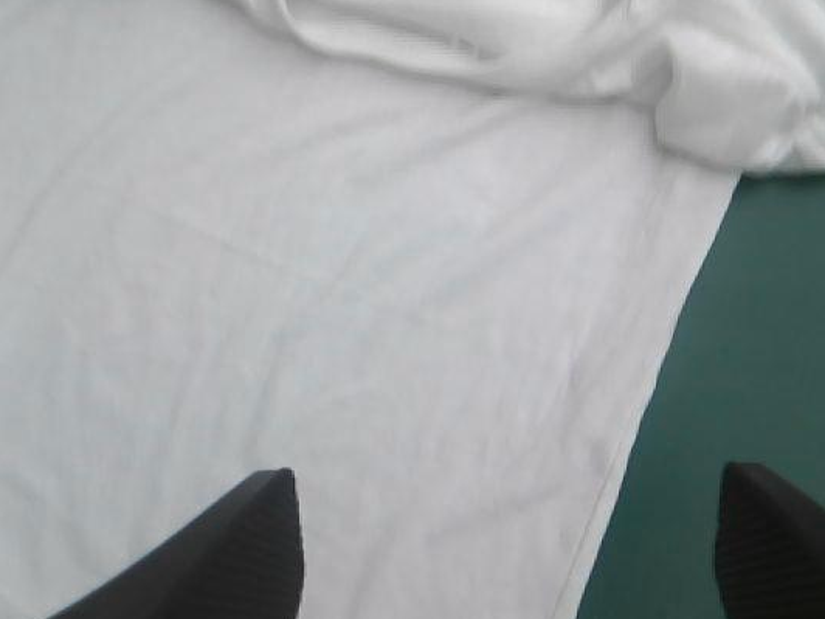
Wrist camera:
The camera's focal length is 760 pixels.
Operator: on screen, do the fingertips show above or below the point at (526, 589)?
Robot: In the camera image, the fingertips are above the point at (526, 589).
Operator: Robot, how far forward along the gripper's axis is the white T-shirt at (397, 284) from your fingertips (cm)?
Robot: Along where the gripper points, the separation between its tips and the white T-shirt at (397, 284) is 24.9 centimeters.
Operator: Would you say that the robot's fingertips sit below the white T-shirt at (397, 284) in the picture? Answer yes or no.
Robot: Yes.
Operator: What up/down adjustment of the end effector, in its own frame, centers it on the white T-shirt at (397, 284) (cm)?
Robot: The gripper's vertical error to the white T-shirt at (397, 284), expressed in its own frame, is 4.2 centimeters down.
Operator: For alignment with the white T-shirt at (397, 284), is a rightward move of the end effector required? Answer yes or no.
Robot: no
